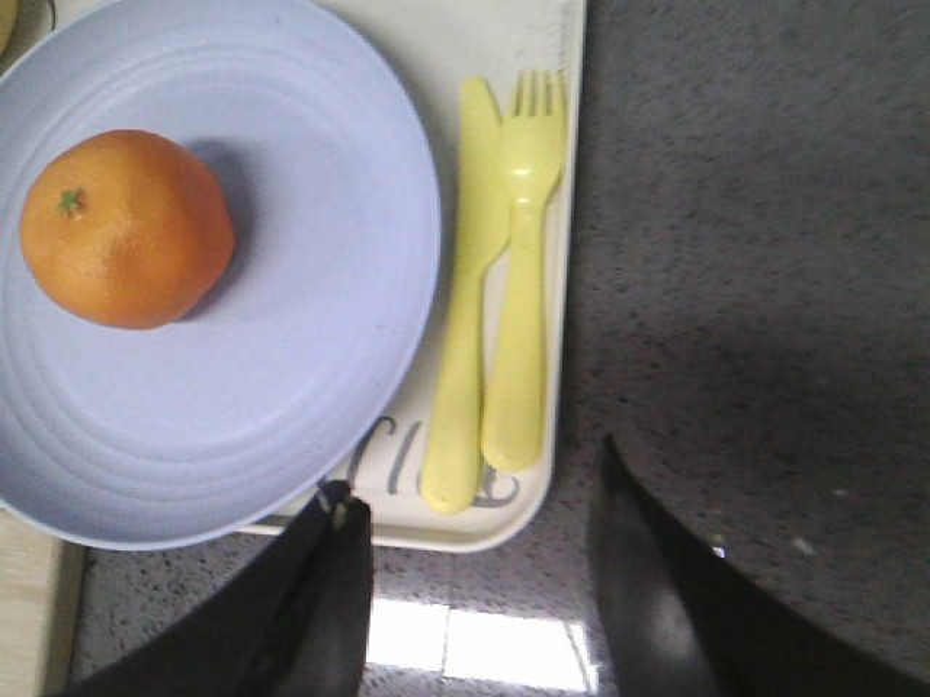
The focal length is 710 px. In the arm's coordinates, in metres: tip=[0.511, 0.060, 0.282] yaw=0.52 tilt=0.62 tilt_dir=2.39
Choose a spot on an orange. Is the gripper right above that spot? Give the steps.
Orange: pixel (125, 227)
Going straight down, the gripper lands at: (565, 509)
Error right in the picture ≈ -0.135 m
Error up in the picture ≈ 0.097 m
Picture right, in the arm's axes = (cos(yaw), sin(yaw)) = (cos(0.52), sin(0.52)) = (0.868, 0.497)
Picture up, in the arm's axes = (-sin(yaw), cos(yaw)) = (-0.497, 0.868)
Move = error right × picture right + error up × picture up = -0.135 × (0.868, 0.497) + 0.097 × (-0.497, 0.868) = (-0.165, 0.017) m
Target = tip + move = (0.511, 0.060) + (-0.165, 0.017) = (0.346, 0.077) m
Distance to move = √((-0.165)² + 0.017²) = 0.166 m
Lined up (within 0.02 m)? 0.166 ≥ 0.02, so no
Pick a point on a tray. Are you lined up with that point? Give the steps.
Tray: pixel (567, 218)
Going straight down, the gripper lands at: (565, 509)
Error right in the picture ≈ 0.008 m
Error up in the picture ≈ 0.106 m
Picture right, in the arm's axes = (cos(yaw), sin(yaw)) = (cos(0.52), sin(0.52)) = (0.868, 0.497)
Picture up, in the arm's axes = (-sin(yaw), cos(yaw)) = (-0.497, 0.868)
Move = error right × picture right + error up × picture up = 0.008 × (0.868, 0.497) + 0.106 × (-0.497, 0.868) = (-0.046, 0.096) m
Target = tip + move = (0.511, 0.060) + (-0.046, 0.096) = (0.465, 0.156) m
Distance to move = √((-0.046)² + 0.096²) = 0.106 m
Lined up (within 0.02 m)? 0.106 ≥ 0.02, so no
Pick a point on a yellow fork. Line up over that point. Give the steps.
Yellow fork: pixel (519, 278)
Going straight down, the gripper lands at: (565, 509)
Error right in the picture ≈ -0.011 m
Error up in the picture ≈ 0.086 m
Picture right, in the arm's axes = (cos(yaw), sin(yaw)) = (cos(0.52), sin(0.52)) = (0.868, 0.497)
Picture up, in the arm's axes = (-sin(yaw), cos(yaw)) = (-0.497, 0.868)
Move = error right × picture right + error up × picture up = -0.011 × (0.868, 0.497) + 0.086 × (-0.497, 0.868) = (-0.052, 0.069) m
Target = tip + move = (0.511, 0.060) + (-0.052, 0.069) = (0.459, 0.129) m
Distance to move = √((-0.052)² + 0.069²) = 0.086 m
Already lined up (within 0.02 m)? 0.086 ≥ 0.02, so no
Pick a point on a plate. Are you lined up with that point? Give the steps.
Plate: pixel (263, 378)
Going straight down, the gripper lands at: (565, 509)
Error right in the picture ≈ -0.118 m
Error up in the picture ≈ 0.054 m
Picture right, in the arm's axes = (cos(yaw), sin(yaw)) = (cos(0.52), sin(0.52)) = (0.868, 0.497)
Picture up, in the arm's axes = (-sin(yaw), cos(yaw)) = (-0.497, 0.868)
Move = error right × picture right + error up × picture up = -0.118 × (0.868, 0.497) + 0.054 × (-0.497, 0.868) = (-0.129, -0.012) m
Target = tip + move = (0.511, 0.060) + (-0.129, -0.012) = (0.382, 0.048) m
Distance to move = √((-0.129)² + (-0.012)²) = 0.130 m
Lined up (within 0.02 m)? 0.130 ≥ 0.02, so no
